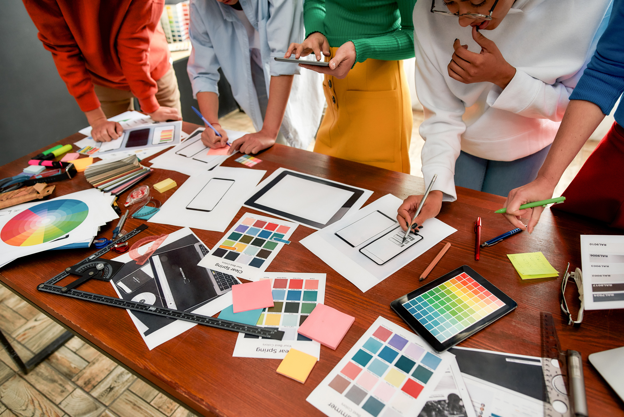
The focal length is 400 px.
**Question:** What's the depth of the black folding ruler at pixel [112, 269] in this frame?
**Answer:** 84.3 cm

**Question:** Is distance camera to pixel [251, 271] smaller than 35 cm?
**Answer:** No

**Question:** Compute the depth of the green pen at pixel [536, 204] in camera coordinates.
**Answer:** 80.0 cm

